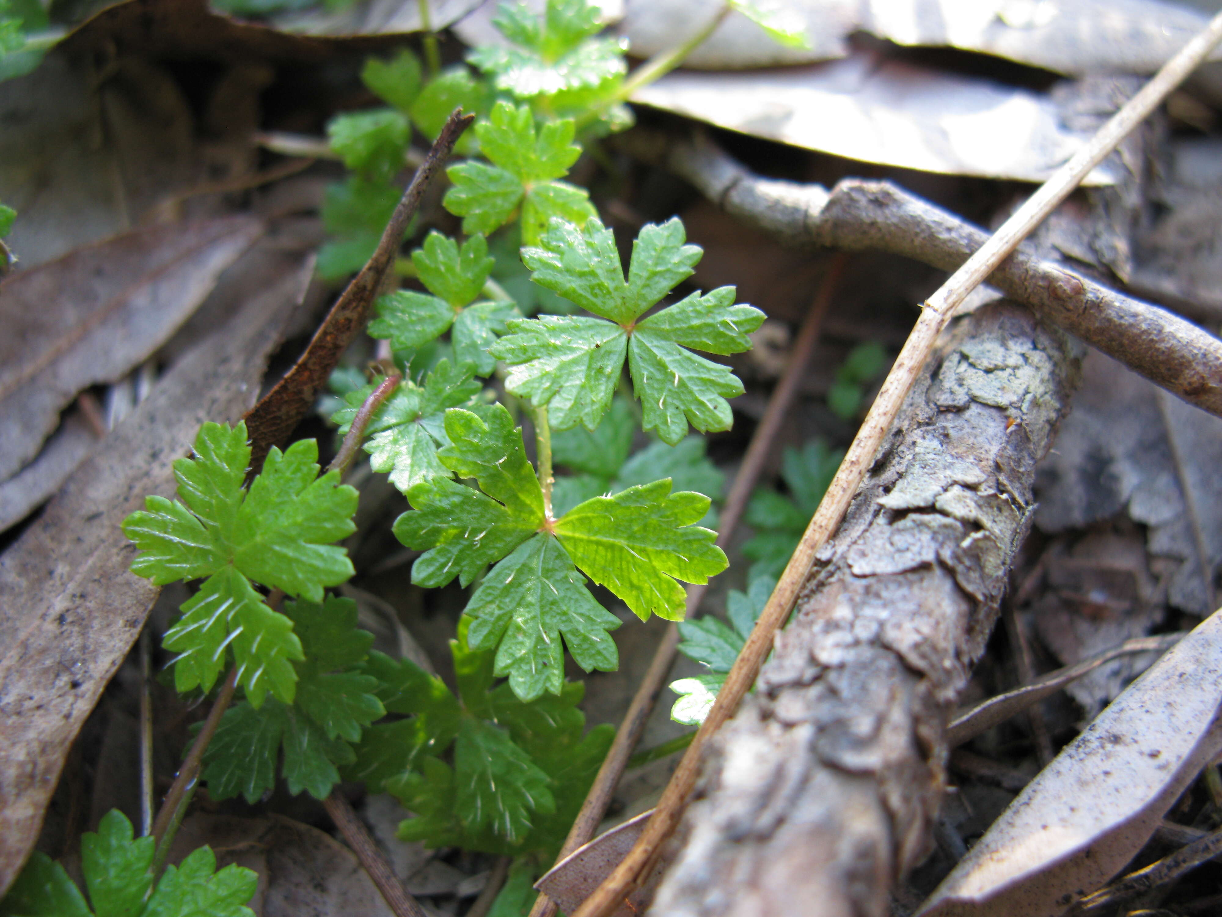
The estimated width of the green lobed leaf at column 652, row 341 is 2cm.
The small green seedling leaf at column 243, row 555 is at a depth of 8cm.
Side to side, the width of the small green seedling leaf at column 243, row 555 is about 2cm.
